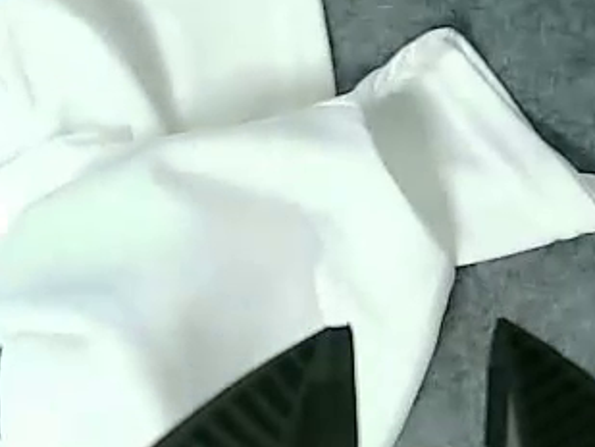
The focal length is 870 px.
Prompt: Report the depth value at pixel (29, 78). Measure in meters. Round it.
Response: 0.30

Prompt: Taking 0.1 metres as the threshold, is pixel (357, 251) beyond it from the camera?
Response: yes

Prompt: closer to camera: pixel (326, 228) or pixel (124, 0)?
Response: pixel (326, 228)

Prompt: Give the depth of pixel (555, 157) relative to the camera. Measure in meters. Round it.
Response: 0.25

